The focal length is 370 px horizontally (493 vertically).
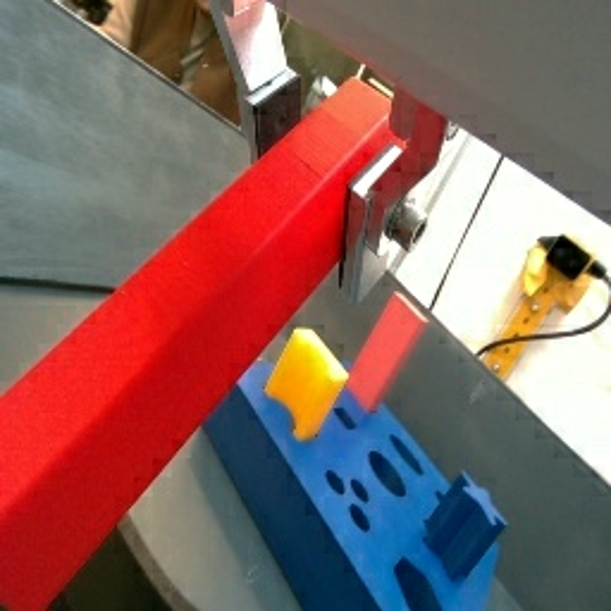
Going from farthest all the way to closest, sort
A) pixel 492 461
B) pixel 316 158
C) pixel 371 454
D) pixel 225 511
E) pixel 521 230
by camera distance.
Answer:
pixel 521 230 > pixel 492 461 > pixel 371 454 > pixel 225 511 > pixel 316 158

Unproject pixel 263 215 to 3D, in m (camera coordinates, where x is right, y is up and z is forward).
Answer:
(-0.010, 0.019, 0.103)

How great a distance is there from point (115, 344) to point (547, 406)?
0.591 m

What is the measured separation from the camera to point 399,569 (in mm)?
282

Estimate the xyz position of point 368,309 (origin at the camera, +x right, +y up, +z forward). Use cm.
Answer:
(10.5, -0.4, 56.1)

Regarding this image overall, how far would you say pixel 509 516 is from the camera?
18.04 inches

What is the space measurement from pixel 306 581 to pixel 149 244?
30.5cm

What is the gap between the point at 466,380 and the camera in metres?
0.500

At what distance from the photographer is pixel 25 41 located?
0.328 m

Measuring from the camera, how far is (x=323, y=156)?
4.46 inches

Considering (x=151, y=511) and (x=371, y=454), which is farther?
(x=371, y=454)

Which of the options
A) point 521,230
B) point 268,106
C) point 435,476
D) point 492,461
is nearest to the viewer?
point 268,106

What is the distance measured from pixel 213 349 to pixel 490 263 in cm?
60.4

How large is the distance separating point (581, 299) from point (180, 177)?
56.7 cm

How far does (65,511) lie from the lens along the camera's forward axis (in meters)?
0.083

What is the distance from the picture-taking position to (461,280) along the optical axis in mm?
615

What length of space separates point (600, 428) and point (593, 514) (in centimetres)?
10.5

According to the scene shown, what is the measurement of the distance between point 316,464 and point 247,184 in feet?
0.728

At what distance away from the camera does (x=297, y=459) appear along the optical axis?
28.2 centimetres

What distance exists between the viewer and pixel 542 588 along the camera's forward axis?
43.4cm

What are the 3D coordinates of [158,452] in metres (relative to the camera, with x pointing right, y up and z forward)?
(-0.037, -0.029, 0.098)

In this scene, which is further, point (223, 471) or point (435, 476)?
point (435, 476)

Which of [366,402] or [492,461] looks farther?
[492,461]
